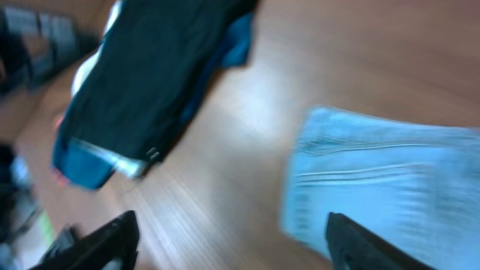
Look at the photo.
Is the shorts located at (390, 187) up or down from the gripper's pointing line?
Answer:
down
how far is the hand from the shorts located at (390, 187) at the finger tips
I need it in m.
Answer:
0.233
